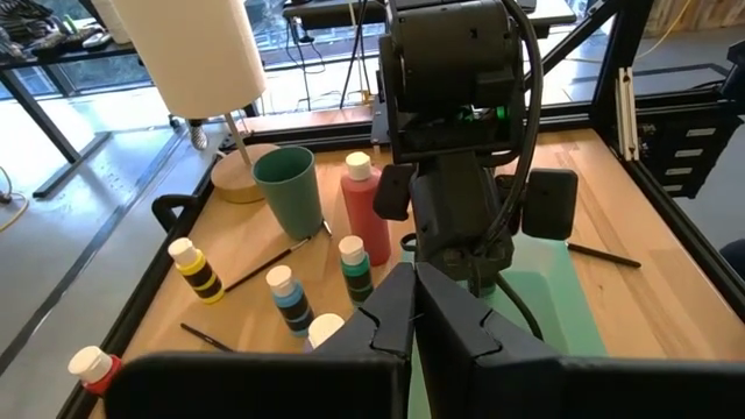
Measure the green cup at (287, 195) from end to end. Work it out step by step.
Actual span ~ 13.7 cm
Endpoints: (281, 147), (294, 239)
Span in pixels = sqrt((294 - 281)**2 + (239 - 147)**2) = 93 px
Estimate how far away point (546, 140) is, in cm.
68.6
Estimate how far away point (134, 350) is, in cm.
46.4
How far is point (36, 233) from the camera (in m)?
2.087
